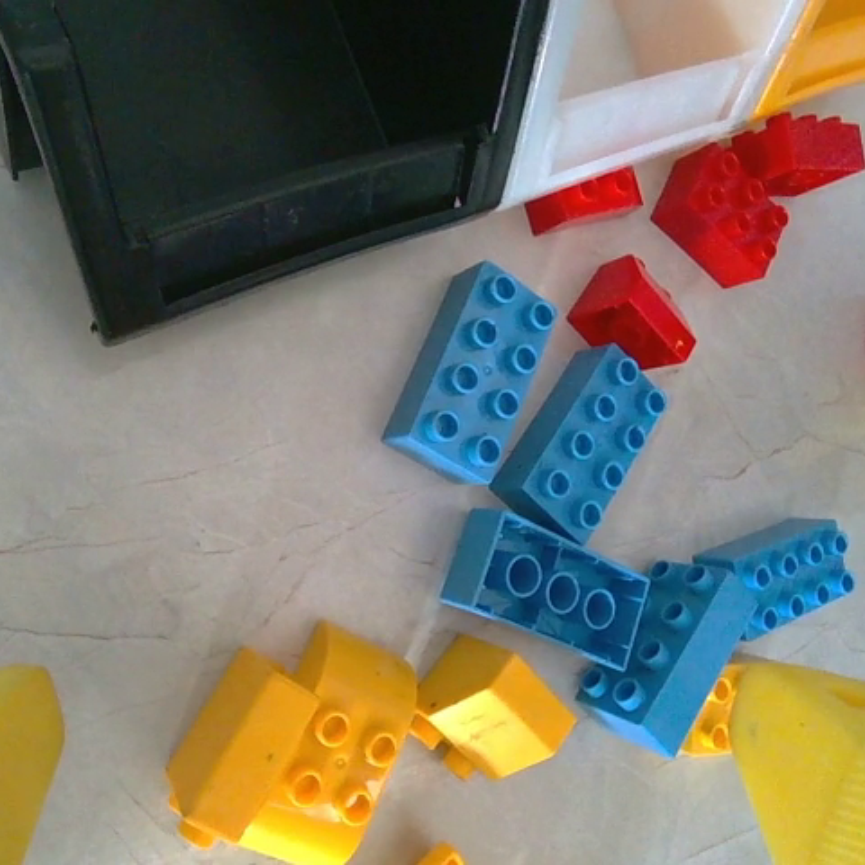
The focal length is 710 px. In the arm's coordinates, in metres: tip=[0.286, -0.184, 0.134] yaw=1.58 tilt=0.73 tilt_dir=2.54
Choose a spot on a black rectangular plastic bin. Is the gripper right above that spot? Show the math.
Black rectangular plastic bin: pixel (229, 145)
Going straight down, the gripper lands at: (203, 608)
Offset right in the image ~ 0.003 m
Offset up in the image ~ 0.133 m
Image right, in the arm's axes = (cos(yaw), sin(yaw)) = (cos(1.58), sin(1.58)) = (-0.009, 1.000)
Image up, in the arm's axes = (-sin(yaw), cos(yaw)) = (-1.000, -0.009)
Move = offset right * image right + offset up * image up = 0.003 * (-0.009, 1.000) + 0.133 * (-1.000, -0.009) = (-0.133, 0.002) m
New position = tip + move = (0.286, -0.184) + (-0.133, 0.002) = (0.153, -0.182) m
Length of the move = sqrt((-0.133)**2 + 0.002**2) = 0.133 m
Lined up (within 0.02 m)? 0.133 >= 0.02, so no
